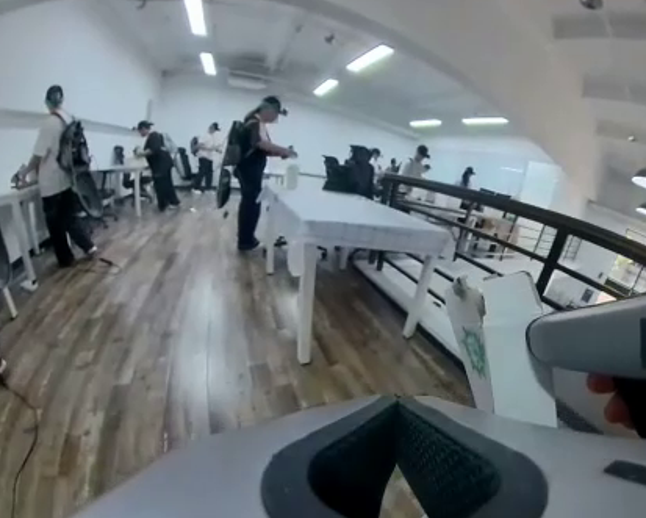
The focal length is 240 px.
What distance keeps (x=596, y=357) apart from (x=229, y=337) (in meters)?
1.484

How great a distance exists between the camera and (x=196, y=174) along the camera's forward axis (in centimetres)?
538.2

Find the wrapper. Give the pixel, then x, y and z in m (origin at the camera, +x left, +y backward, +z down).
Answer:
[493,337], at (-0.088, -0.099, 0.042)

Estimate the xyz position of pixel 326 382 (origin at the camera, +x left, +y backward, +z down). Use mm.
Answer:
(8, -1068, 592)

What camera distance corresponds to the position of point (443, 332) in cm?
132.8

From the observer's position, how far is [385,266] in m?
2.228

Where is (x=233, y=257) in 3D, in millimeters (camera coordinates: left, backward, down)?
(862, -2334, -20)

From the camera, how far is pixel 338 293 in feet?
6.190

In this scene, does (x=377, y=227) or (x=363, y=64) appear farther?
(x=363, y=64)

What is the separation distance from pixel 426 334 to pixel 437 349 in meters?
0.130

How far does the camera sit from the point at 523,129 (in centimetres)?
214.1

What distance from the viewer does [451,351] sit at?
1192mm

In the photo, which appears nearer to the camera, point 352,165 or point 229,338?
point 229,338

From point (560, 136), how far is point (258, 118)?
4.298m

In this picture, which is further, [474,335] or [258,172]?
[258,172]

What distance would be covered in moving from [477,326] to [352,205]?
130.8cm

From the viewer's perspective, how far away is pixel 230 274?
6.609 ft

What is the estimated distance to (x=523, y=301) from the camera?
3.68 inches
